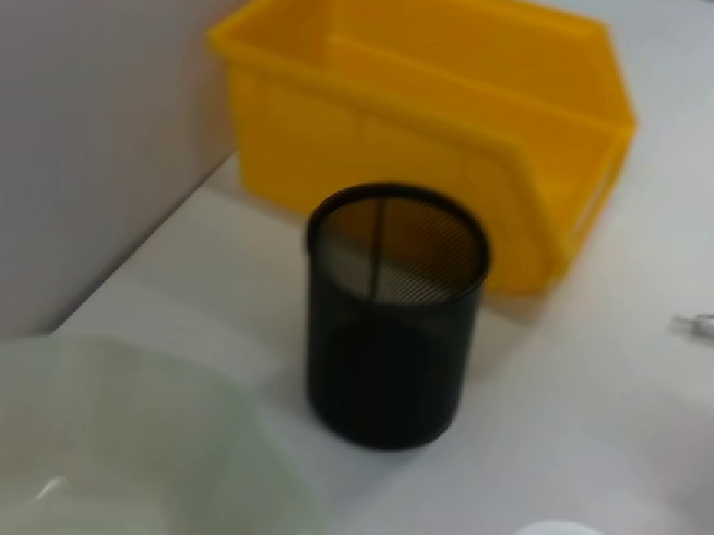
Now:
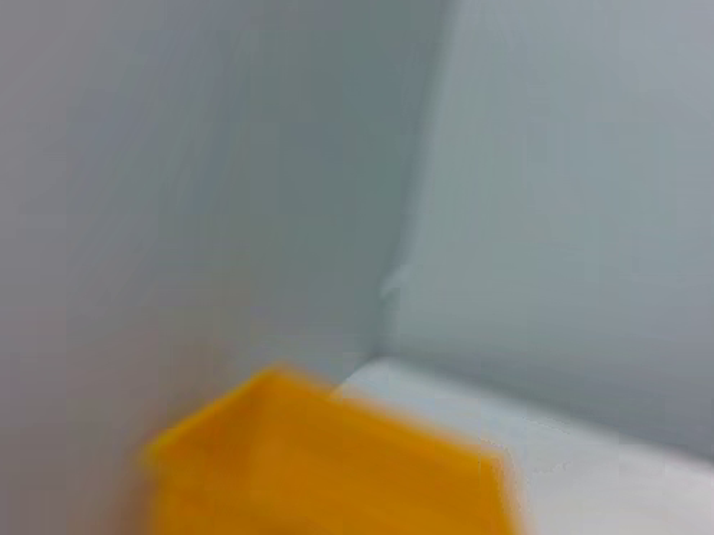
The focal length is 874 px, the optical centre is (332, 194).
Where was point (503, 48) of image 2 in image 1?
out of view
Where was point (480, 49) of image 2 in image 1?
out of view
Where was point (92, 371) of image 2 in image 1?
out of view
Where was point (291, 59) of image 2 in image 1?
out of view
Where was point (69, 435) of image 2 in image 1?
out of view
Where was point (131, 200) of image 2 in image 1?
out of view
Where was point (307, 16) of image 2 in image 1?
out of view
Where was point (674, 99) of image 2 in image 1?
out of view
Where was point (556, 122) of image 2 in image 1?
out of view
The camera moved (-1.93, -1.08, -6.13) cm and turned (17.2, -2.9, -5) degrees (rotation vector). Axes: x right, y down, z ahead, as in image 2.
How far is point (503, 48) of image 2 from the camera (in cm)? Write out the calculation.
Match in image 1: out of view, so can't triangulate
Estimated depth ~ 91.5 cm
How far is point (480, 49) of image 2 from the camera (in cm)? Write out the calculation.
Match in image 1: out of view, so can't triangulate
Estimated depth ~ 91.4 cm
